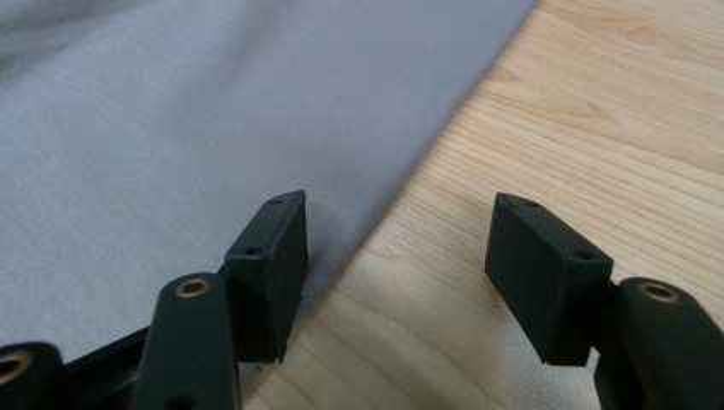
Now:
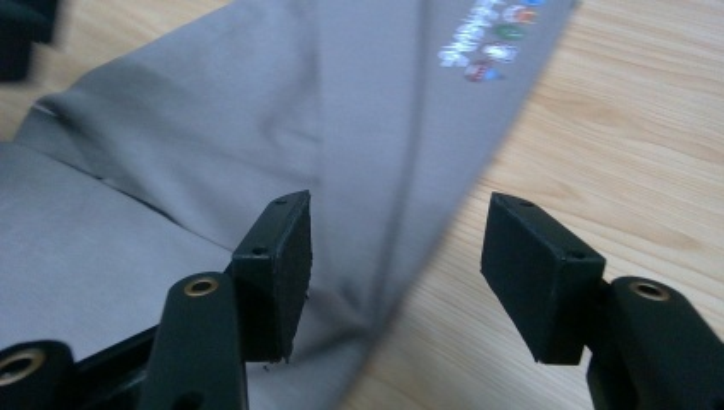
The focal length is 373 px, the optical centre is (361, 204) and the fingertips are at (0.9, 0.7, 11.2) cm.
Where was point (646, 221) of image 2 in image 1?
[691, 145]
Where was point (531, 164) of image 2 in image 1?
[554, 82]
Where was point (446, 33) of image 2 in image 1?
out of view
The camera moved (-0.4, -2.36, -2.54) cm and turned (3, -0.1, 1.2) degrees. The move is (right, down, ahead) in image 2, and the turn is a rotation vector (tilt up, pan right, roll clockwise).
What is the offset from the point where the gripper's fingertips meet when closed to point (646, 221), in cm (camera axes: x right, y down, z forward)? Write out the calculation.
In image 1: (691, 145)
Lens distortion: small
With the camera's turn undone = (691, 145) rotated by (-3, 0.1, -1.2) degrees = (689, 158)
Disparity in y = 158 − 221 = -63 px
Pixels from centre = 158 − 204 = -46 px
Depth = (focal length × move down − pixels from centre × move ahead) ÷ disparity = (373 × (-2.36) − (-46) × (-2.54)) ÷ (-63) = (-880.28 − 116.84) ÷ (-63) = -997.12 ÷ (-63) = 15.8 cm
Right of the camera = (x − centre x) × depth ÷ focal length = (646 − 361) × 15.8 ÷ 373 = 12.1 cm
Down from the camera = (y − centre y) × depth ÷ focal length = (221 − 204) × 15.8 ÷ 373 = 0.7 cm
Offset = (right, down, depth) − fingertips = (12.1, 0.7, 15.8) − (0.9, 0.7, 11.2) = (11.2, 0.0, 4.6) cm
Would closing now pinch that exact spot? no
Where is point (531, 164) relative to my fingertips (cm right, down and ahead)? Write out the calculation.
In image 1: (554, 82)
Lens distortion: small
With the camera's turn undone = (554, 82) rotated by (-3, 0.1, -1.2) degrees = (549, 99)
Disparity in y = 99 − 164 = -65 px
Pixels from centre = 99 − 204 = -105 px
Depth = (focal length × move down − pixels from centre × move ahead) ÷ disparity = (373 × (-2.36) − (-105) × (-2.54)) ÷ (-65) = (-880.28 − 266.7) ÷ (-65) = -1146.98 ÷ (-65) = 17.6 cm
Right of the camera = (x − centre x) × depth ÷ focal length = (531 − 361) × 17.6 ÷ 373 = 8.0 cm
Down from the camera = (y − centre y) × depth ÷ focal length = (164 − 204) × 17.6 ÷ 373 = -1.9 cm
Offset = (right, down, depth) − fingertips = (8.0, -1.9, 17.6) − (0.9, 0.7, 11.2) = (7.1, -2.6, 6.4) cm
Would closing now pinch that exact spot? no
